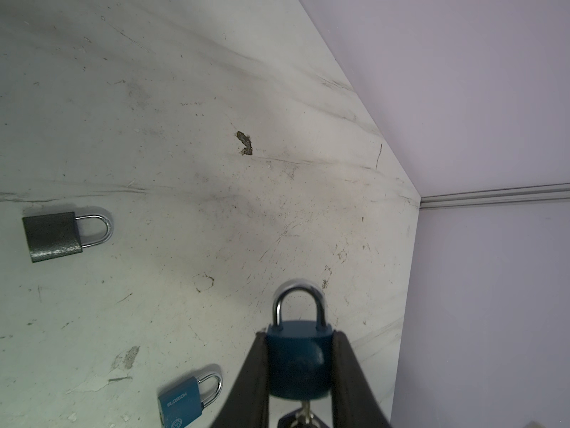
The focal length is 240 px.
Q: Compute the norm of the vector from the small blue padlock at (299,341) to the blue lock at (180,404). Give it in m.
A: 0.233 m
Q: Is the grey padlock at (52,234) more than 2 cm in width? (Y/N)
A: Y
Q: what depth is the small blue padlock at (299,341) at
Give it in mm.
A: 84 mm
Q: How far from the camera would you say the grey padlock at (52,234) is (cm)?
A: 18.2 cm
